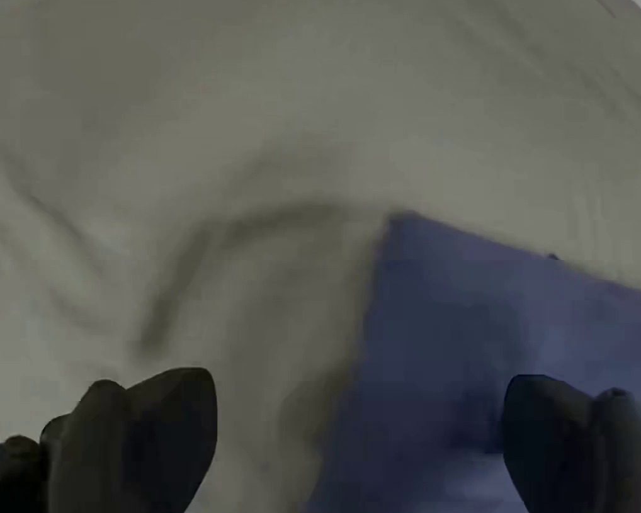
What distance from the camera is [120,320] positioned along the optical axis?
0.476ft

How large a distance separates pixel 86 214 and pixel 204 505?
0.146m

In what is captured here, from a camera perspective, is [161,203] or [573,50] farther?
[573,50]

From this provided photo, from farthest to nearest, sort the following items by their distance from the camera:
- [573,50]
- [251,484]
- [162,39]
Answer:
[573,50] → [162,39] → [251,484]

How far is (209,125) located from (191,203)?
0.045 metres

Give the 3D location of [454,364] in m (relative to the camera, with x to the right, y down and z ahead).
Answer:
(0.059, 0.050, 0.149)

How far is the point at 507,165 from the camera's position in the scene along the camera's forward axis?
7.33 inches

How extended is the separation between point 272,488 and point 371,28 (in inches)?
10.82

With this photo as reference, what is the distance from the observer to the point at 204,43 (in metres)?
0.191

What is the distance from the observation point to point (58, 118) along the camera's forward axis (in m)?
0.168

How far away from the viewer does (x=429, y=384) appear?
5.77 inches

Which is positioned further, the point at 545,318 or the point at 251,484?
the point at 545,318

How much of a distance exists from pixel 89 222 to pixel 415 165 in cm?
17.0

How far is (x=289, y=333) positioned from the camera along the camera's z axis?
0.153m

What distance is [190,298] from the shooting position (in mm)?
152

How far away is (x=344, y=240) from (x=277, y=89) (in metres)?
0.095

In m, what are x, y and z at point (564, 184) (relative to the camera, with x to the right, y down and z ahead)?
(0.155, -0.044, 0.189)

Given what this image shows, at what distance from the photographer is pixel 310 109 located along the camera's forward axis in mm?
183

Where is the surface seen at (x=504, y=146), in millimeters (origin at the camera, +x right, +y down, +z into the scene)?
(112, -67, 191)

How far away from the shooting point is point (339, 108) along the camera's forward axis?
185 millimetres

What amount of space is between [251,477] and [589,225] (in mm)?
233

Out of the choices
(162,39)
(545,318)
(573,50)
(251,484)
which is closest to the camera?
(251,484)

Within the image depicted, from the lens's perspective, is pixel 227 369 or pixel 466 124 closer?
pixel 227 369
